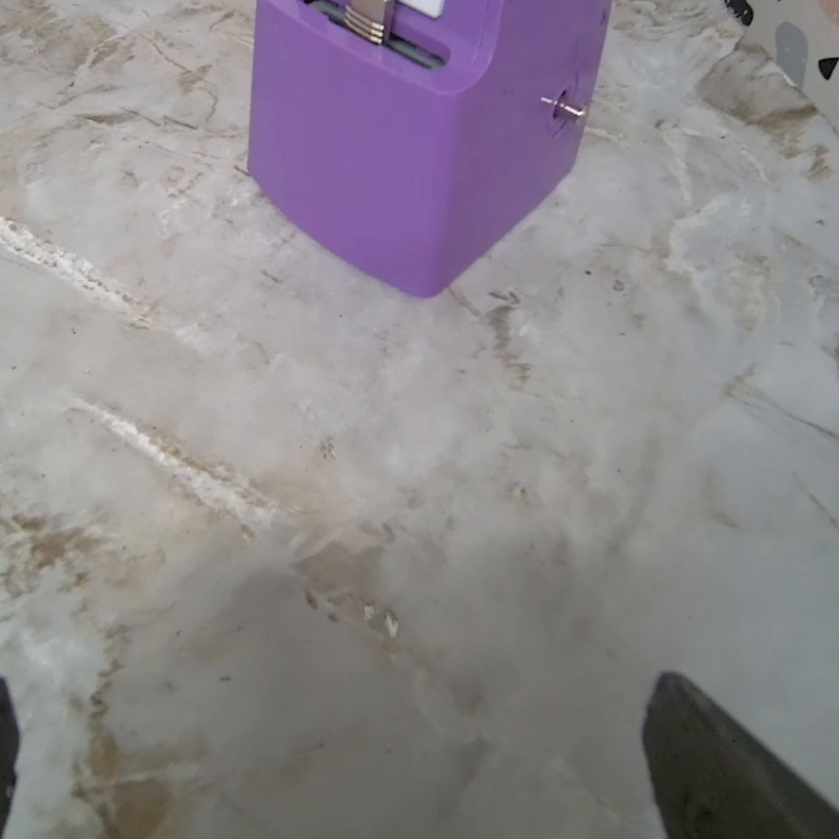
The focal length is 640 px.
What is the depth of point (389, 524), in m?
0.166
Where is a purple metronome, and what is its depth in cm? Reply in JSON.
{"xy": [421, 124], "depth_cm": 17.4}
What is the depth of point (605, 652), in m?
0.148
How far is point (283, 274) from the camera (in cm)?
21.6
